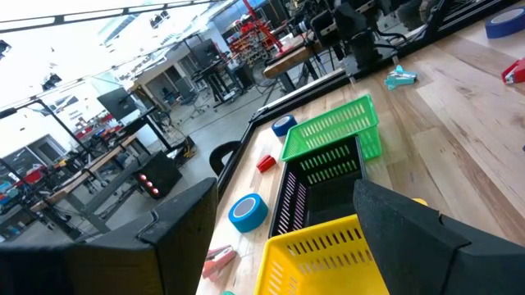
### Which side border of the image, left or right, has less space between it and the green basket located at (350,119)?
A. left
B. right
B.

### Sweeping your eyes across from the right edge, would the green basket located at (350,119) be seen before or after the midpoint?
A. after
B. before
B.

